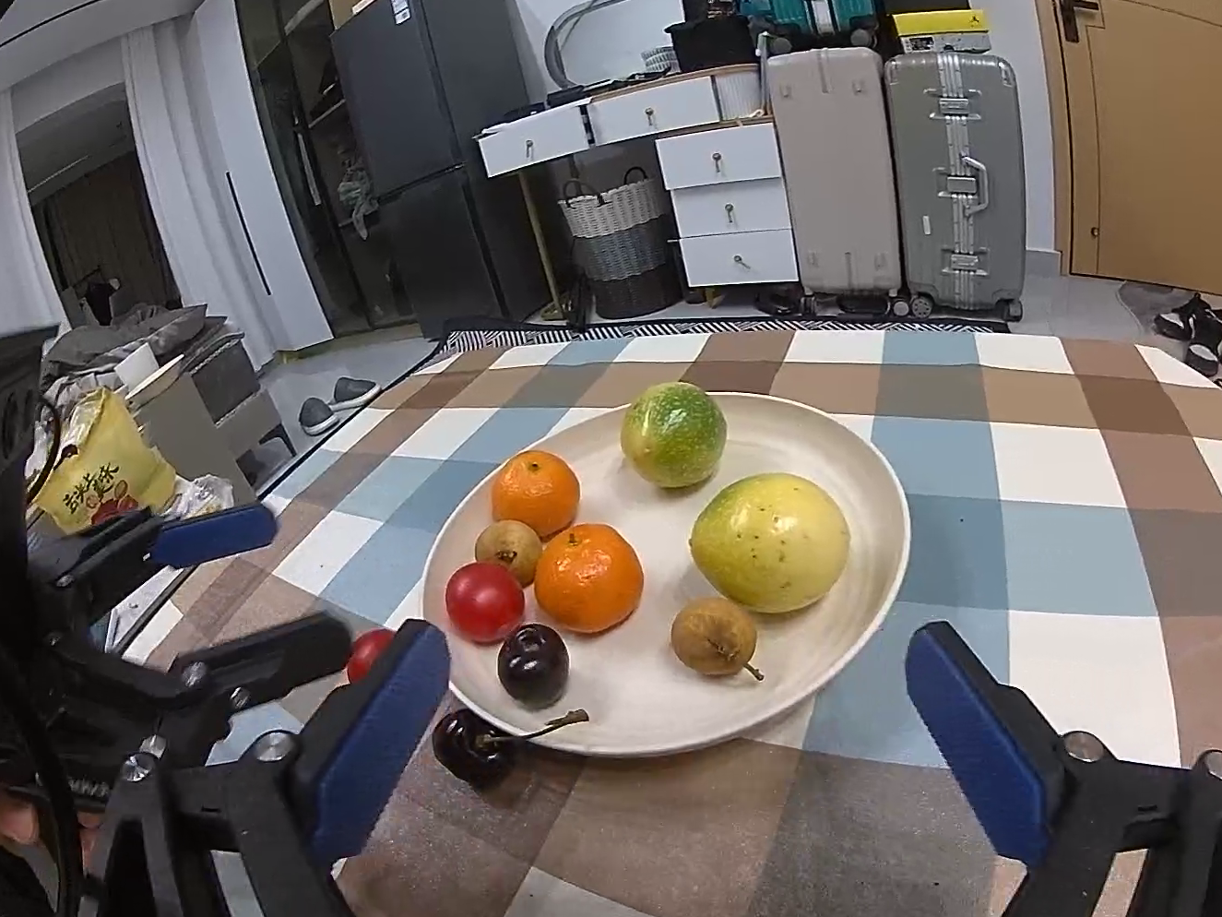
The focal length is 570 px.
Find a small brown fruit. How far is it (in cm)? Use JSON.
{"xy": [715, 635], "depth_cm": 20.0}
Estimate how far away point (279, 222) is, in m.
2.558
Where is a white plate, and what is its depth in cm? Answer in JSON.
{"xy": [643, 702], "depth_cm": 20.9}
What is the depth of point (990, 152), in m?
1.237
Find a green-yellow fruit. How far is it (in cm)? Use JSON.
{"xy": [771, 540], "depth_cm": 20.2}
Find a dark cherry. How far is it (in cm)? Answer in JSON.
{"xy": [536, 656], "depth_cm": 20.3}
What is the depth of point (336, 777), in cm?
6.3
